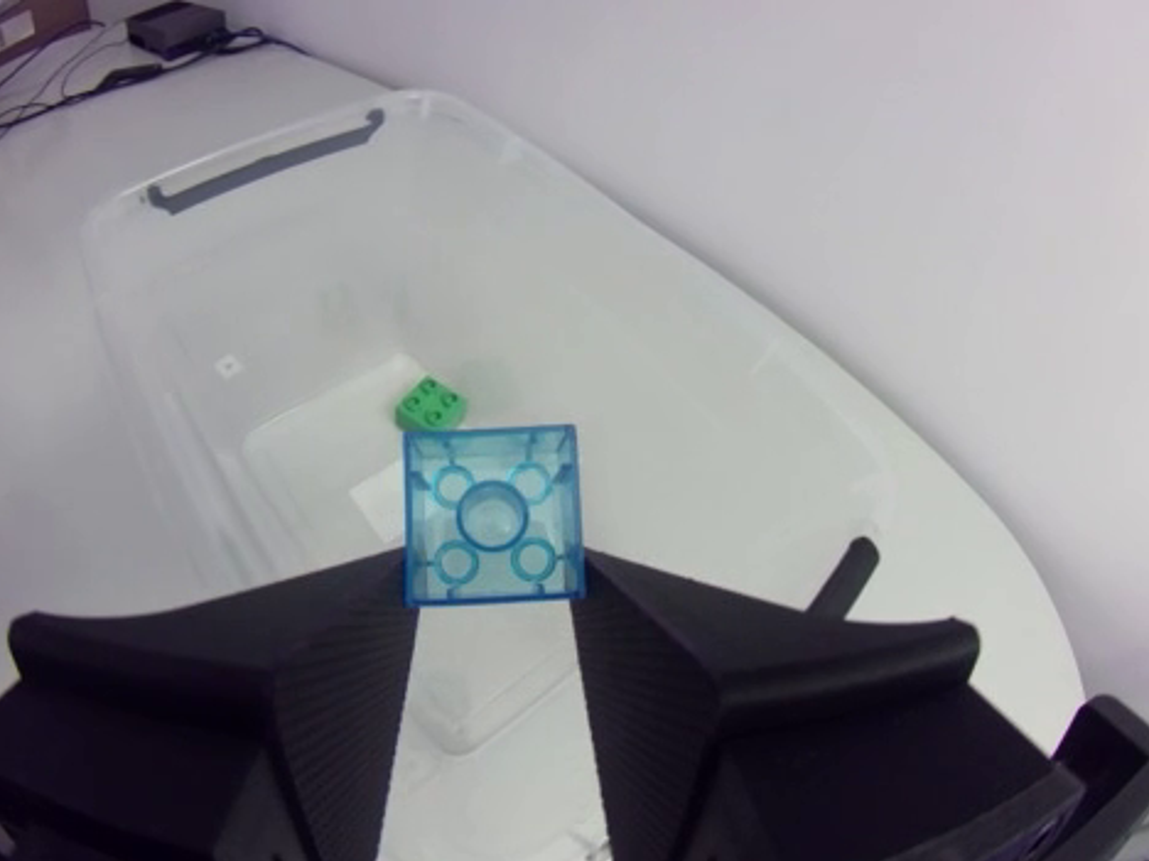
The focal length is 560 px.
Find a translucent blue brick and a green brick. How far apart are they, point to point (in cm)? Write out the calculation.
Translucent blue brick: at (492, 511), depth ≈ 10.0 cm
Green brick: at (435, 403), depth ≈ 32.8 cm
Gap in the image plane ≈ 4.4 cm
Depth gap = 32.8 - 10.0 = 22.8 cm
Total distance = √(gap in the image plane² + depth gap²) = √(4.4² + 22.8²) = 23.2 cm
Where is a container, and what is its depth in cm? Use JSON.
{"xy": [268, 160], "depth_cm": 21.9}
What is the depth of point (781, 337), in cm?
44.9
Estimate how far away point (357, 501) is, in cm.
31.0
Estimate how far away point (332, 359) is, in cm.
34.5
